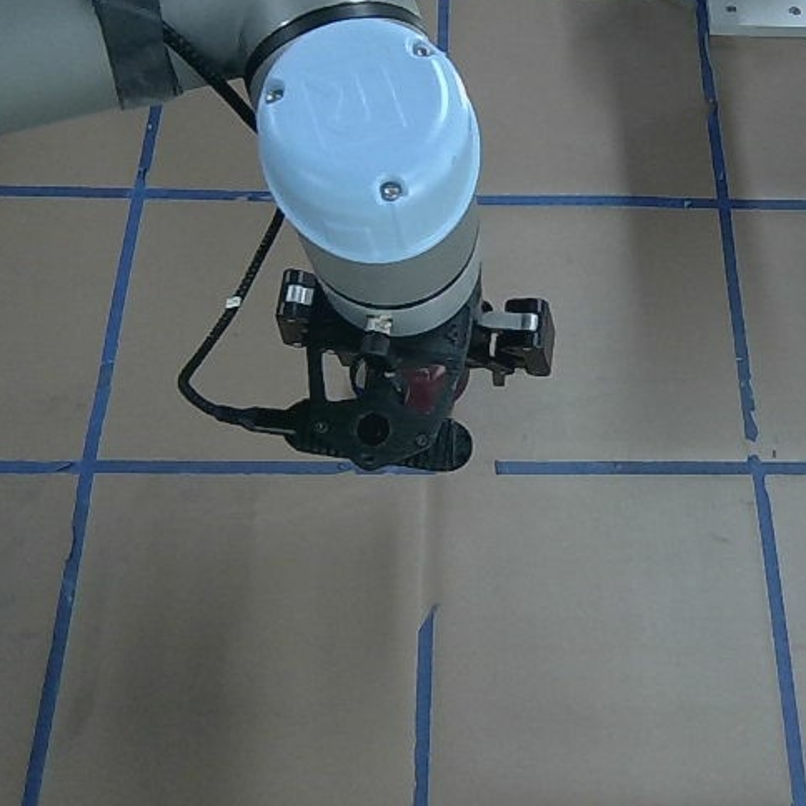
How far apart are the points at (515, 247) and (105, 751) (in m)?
0.470
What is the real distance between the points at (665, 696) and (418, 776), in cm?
17.0
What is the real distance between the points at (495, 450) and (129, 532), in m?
0.267
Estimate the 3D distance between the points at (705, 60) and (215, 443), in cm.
54.6
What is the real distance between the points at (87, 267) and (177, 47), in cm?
53.7
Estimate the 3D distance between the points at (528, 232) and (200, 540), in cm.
35.0
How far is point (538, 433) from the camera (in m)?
0.867
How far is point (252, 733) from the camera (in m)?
0.755
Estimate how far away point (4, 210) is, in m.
0.945
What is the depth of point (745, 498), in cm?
85.6
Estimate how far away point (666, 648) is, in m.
0.798
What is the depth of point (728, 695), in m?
0.782
